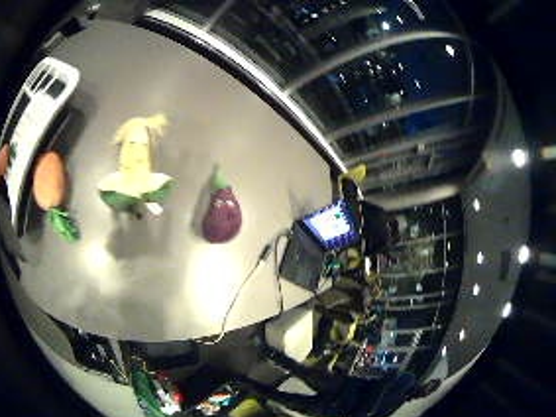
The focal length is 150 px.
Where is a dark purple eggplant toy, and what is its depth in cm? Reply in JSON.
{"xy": [222, 219], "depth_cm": 32.6}
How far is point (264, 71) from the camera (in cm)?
147.5
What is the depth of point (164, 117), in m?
0.323
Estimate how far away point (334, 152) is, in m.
2.886
